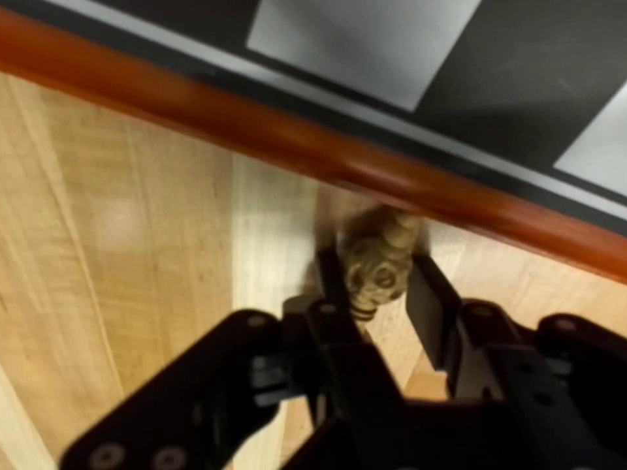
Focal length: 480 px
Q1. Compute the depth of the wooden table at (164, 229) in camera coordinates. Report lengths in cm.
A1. 15.9 cm or so.

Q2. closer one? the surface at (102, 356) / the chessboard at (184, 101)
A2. The chessboard at (184, 101) is closer to the camera.

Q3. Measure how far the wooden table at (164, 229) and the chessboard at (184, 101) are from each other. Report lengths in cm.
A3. Close to 6.1 cm.

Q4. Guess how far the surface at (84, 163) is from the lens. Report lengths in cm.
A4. The depth is 14.1 cm.

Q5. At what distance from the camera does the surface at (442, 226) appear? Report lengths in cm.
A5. About 15.6 cm from the camera.

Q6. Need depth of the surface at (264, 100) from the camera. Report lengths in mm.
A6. Looks like 107 mm.

